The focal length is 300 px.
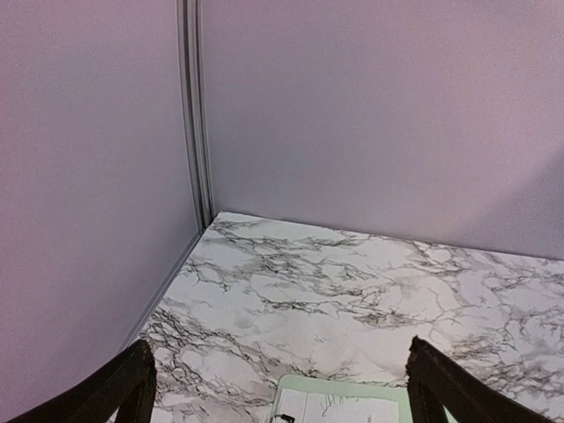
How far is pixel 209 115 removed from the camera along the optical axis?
1.763ft

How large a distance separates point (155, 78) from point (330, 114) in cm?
29.2

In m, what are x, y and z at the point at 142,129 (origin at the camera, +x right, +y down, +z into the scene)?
(-0.202, -0.113, 0.401)

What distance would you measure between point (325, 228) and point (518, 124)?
43.2 centimetres

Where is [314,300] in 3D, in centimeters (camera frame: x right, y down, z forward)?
(5.4, 14.6, 45.5)

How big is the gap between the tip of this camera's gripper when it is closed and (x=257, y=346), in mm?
325

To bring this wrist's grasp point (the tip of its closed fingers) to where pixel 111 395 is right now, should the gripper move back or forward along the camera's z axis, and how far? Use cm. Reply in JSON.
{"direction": "back", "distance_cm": 2.9}

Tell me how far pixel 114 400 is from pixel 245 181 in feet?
1.802

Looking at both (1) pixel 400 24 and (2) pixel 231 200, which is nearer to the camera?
(1) pixel 400 24

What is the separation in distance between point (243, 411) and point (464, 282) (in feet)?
1.433

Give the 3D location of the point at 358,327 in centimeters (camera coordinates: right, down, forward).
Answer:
(11.6, 17.8, 41.1)

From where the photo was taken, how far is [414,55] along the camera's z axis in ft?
1.301

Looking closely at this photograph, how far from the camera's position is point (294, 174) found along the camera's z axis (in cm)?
56.6

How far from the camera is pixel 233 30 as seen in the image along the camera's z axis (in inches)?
17.24

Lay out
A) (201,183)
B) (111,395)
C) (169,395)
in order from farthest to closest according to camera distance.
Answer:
(201,183), (169,395), (111,395)

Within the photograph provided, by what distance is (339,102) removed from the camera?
47.2 cm

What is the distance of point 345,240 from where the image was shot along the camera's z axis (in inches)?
22.73

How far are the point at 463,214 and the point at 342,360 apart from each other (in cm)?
37.4

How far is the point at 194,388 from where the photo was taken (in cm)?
32.5

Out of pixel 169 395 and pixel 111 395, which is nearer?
pixel 111 395

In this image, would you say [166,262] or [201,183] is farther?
[201,183]

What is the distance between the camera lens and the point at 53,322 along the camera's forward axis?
0.835 ft

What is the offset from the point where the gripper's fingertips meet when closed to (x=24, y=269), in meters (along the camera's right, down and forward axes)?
(-0.253, 0.009, 0.126)

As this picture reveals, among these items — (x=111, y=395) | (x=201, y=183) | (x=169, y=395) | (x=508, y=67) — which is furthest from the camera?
(x=201, y=183)

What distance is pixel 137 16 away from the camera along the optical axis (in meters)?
0.321

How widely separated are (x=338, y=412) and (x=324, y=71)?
1.611 feet

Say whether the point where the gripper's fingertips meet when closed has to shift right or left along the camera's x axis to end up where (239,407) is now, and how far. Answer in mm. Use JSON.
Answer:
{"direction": "left", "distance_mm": 49}
